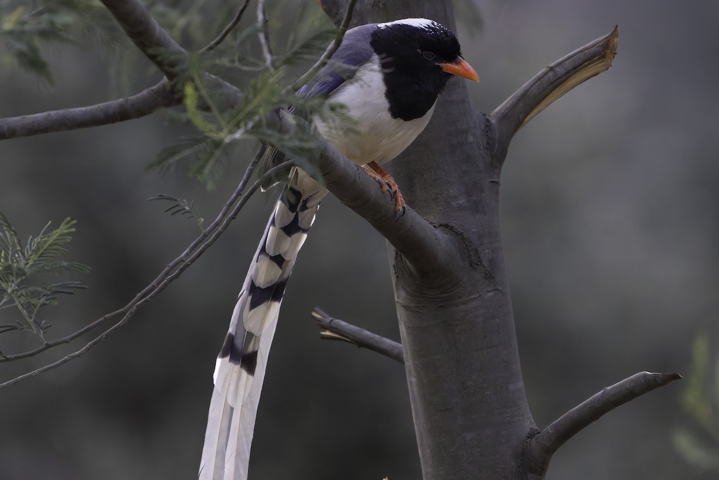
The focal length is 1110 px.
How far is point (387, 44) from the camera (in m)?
0.840
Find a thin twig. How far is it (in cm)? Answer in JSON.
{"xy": [591, 413], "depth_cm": 72.2}
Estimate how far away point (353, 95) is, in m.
0.798
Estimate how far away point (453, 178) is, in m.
0.813
